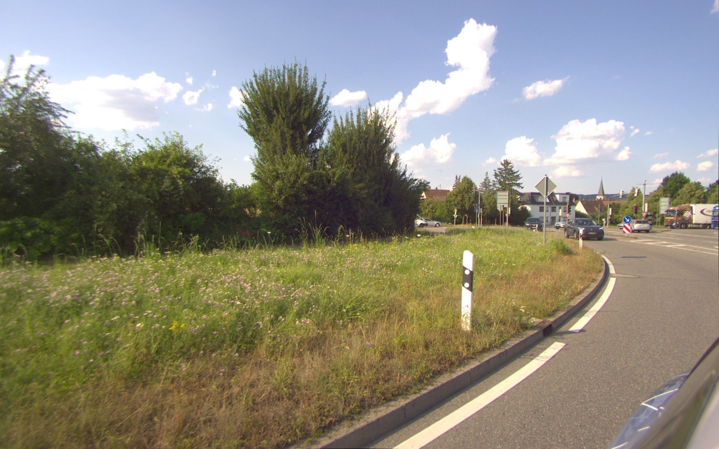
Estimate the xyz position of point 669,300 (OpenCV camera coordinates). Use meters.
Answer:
(5.93, 1.45, 7.01)

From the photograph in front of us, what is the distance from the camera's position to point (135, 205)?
10.9m

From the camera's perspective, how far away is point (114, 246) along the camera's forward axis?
11103 millimetres

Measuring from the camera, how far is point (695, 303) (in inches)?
265

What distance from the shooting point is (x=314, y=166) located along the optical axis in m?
18.8

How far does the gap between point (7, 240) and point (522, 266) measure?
12931 millimetres

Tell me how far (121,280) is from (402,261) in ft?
16.2

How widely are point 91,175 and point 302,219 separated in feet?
26.7

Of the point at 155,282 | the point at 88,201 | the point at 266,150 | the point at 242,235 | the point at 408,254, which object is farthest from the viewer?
the point at 266,150

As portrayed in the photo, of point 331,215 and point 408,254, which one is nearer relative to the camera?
point 408,254

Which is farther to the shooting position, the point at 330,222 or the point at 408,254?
the point at 330,222

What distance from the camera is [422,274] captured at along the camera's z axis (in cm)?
683

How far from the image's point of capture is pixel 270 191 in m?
16.4

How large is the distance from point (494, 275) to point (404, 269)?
6.76ft

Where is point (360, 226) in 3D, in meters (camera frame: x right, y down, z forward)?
(0.35, 0.35, 21.04)

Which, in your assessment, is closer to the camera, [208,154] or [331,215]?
[208,154]

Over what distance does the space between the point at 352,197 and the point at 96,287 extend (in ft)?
49.4

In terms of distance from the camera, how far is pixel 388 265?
302 inches

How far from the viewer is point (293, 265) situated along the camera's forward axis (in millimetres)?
7175

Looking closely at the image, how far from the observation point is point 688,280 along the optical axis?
9411 millimetres

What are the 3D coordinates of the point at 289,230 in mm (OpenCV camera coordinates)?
(-2913, 438, 16510)

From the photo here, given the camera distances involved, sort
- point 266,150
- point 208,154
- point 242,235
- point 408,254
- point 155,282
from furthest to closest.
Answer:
1. point 266,150
2. point 208,154
3. point 242,235
4. point 408,254
5. point 155,282

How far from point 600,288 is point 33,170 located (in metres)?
14.3
